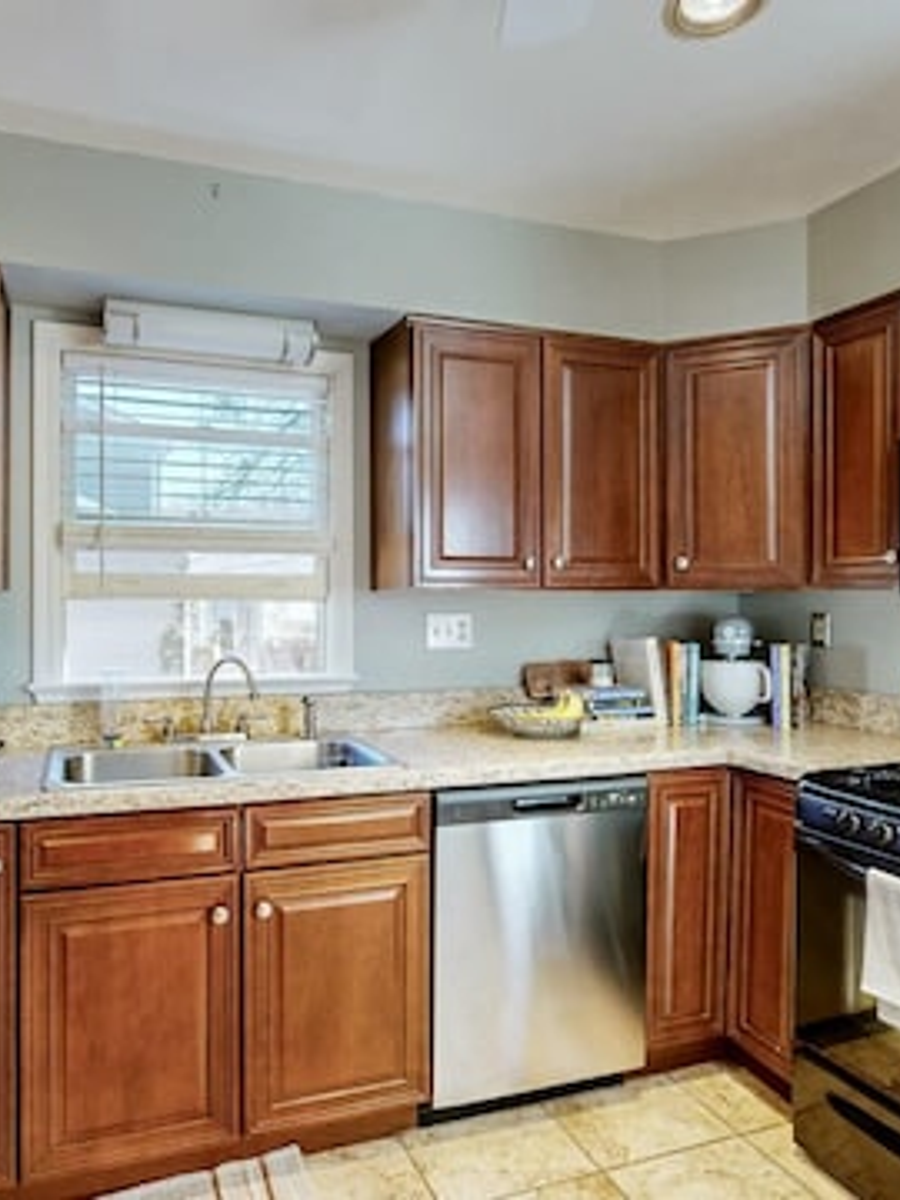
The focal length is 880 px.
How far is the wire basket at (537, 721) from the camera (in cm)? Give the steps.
Endpoints: (488, 715), (586, 720)
Real size ≈ 29.1 cm
Size in pixels = √((586 - 488)² + (720 - 715)²) = 98 px
Depth = focal length × real size / size in pixels = 880 × 29.1 / 98 = 261.3 cm
